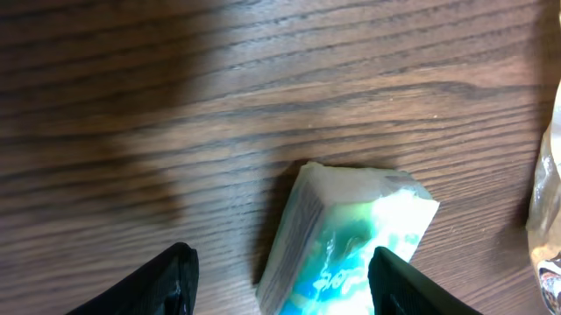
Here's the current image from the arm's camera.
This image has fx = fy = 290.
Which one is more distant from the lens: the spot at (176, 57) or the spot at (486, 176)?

The spot at (486, 176)

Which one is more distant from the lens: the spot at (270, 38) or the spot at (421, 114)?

The spot at (421, 114)

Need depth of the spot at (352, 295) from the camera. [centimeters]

Approx. 10.8 centimeters

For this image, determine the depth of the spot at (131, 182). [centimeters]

Approx. 9.1 centimeters

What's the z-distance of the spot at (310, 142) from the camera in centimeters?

Approx. 10.5 centimeters

